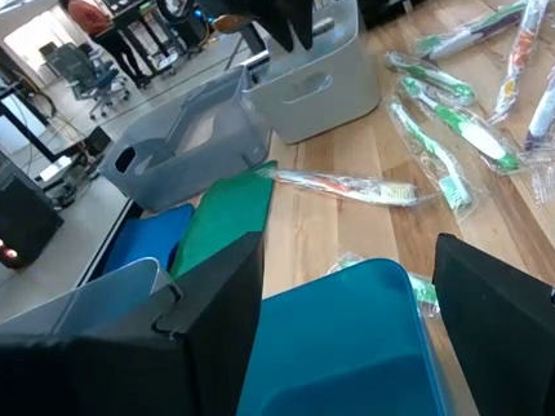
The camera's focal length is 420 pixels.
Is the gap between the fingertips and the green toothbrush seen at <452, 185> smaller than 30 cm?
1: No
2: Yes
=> 2: Yes
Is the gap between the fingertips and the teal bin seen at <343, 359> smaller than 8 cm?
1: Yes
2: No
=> 2: No
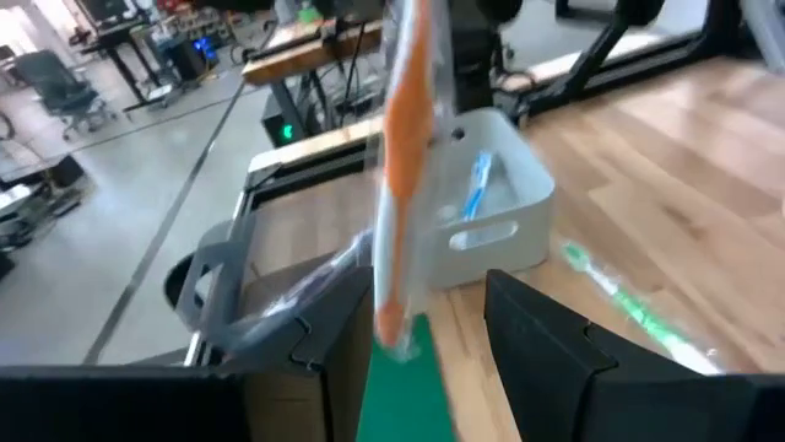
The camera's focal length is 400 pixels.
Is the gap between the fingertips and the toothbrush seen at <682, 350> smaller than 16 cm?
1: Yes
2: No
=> 2: No
